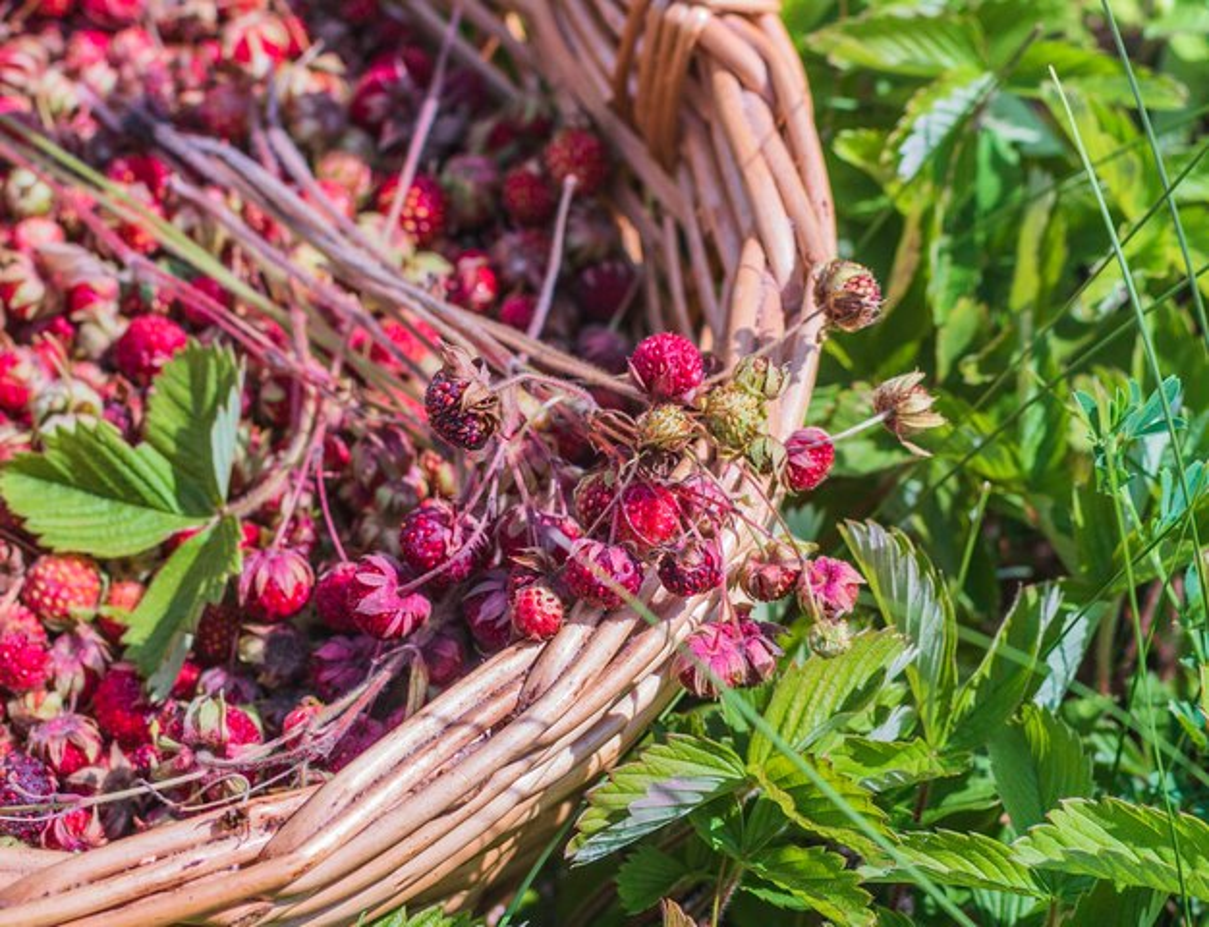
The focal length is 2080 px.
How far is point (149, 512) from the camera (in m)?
0.38
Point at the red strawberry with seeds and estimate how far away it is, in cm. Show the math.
Pixel: (667, 367)
Endpoints: (634, 350), (703, 381)
Apparent size = sqrt((703 - 634)**2 + (381 - 350)**2) = 76 px
Actual size ~ 1.2 cm
Depth = focal length * actual size / apparent size = 2080 * 1.2 / 76 = 32.8 cm
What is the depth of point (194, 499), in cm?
38.2
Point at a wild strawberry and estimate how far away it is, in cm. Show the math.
Pixel: (462, 402)
Endpoints: (450, 348), (472, 449)
Apparent size = sqrt((472 - 450)**2 + (449 - 348)**2) = 103 px
Actual size ~ 1.6 cm
Depth = focal length * actual size / apparent size = 2080 * 1.6 / 103 = 32.3 cm
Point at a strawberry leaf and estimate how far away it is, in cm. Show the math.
Pixel: (180, 601)
Endpoints: (141, 671), (228, 518)
Apparent size = sqrt((228 - 141)**2 + (671 - 518)**2) = 176 px
Actual size ~ 3.1 cm
Depth = focal length * actual size / apparent size = 2080 * 3.1 / 176 = 36.6 cm
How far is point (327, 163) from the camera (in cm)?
44.9
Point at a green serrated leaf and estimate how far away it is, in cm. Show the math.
Pixel: (912, 617)
Endpoints: (873, 522), (943, 740)
Apparent size = sqrt((943 - 873)**2 + (740 - 522)**2) = 229 px
Actual size ~ 3.9 cm
Depth = focal length * actual size / apparent size = 2080 * 3.9 / 229 = 35.4 cm
